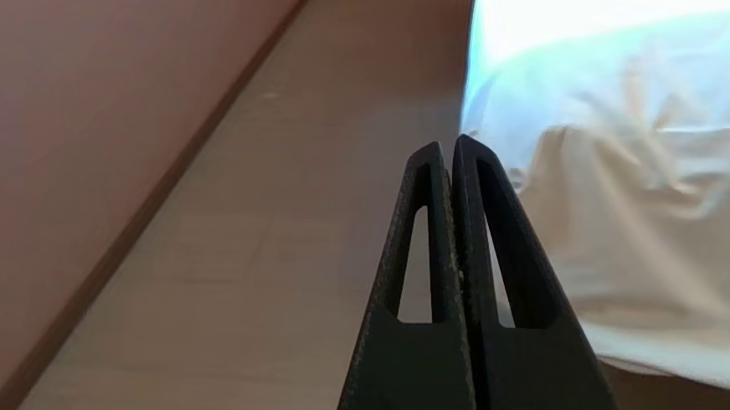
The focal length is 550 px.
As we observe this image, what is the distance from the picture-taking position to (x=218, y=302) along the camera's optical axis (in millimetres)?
1029

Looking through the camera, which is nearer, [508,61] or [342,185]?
[508,61]

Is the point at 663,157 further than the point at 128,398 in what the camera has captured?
No

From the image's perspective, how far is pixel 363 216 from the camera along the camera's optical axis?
46.49 inches

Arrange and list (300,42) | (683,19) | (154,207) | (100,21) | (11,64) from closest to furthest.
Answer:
(683,19) < (11,64) < (100,21) < (154,207) < (300,42)

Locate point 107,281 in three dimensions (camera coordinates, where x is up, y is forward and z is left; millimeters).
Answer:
(-147, 1090, 494)

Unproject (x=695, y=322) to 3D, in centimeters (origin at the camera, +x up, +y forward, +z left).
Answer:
(-11.0, 48.9, -30.8)

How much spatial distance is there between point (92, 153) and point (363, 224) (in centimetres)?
53.9

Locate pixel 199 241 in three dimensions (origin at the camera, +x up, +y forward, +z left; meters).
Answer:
(-0.075, 1.161, 0.340)

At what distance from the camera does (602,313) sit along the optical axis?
507 mm

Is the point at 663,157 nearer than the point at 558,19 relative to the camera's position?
Yes

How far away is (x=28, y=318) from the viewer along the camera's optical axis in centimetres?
92.6

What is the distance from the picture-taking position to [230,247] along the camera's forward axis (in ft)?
3.740

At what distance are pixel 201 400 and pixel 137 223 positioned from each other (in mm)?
456

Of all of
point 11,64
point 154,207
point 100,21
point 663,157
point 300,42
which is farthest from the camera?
point 300,42

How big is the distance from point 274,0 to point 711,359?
5.790 ft

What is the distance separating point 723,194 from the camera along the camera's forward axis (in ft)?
1.382

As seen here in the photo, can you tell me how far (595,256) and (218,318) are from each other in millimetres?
722

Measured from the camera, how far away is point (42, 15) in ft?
2.993

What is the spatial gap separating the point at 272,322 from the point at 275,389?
13.3cm

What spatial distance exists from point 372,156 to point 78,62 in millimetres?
654

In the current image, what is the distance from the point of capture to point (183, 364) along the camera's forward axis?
0.932 m

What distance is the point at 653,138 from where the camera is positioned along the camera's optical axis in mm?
421
